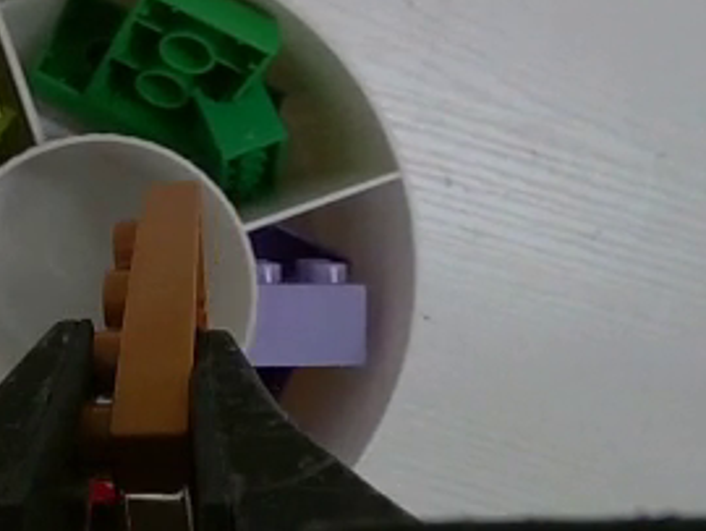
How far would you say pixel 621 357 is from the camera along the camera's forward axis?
1.189 ft

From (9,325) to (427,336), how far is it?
0.171 metres

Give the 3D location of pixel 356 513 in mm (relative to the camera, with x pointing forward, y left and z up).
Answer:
(82, 0, -19)

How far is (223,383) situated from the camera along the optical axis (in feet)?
0.382

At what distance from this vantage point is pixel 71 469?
10.9 cm

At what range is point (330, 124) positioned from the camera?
241 millimetres

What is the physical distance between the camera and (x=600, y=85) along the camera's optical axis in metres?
0.350

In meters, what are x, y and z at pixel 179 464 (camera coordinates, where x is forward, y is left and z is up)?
(0.120, 0.021, -0.023)

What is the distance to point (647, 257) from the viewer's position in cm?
36.2

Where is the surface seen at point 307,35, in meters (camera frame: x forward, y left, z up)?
(0.223, 0.010, 0.050)

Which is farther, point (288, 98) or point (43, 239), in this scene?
point (288, 98)

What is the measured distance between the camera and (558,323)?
35.4 cm

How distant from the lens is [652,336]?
365 millimetres

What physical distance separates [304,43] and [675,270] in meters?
0.188

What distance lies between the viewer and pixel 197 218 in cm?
16.0

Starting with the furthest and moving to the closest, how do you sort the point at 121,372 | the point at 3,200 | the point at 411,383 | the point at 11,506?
1. the point at 411,383
2. the point at 3,200
3. the point at 121,372
4. the point at 11,506

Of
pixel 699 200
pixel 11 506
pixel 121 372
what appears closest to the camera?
pixel 11 506

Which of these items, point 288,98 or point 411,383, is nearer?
point 288,98

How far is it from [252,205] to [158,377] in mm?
116

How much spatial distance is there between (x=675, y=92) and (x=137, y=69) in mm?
199

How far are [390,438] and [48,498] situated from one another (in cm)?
25.3

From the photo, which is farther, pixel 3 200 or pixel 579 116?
pixel 579 116

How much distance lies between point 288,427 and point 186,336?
3.4cm
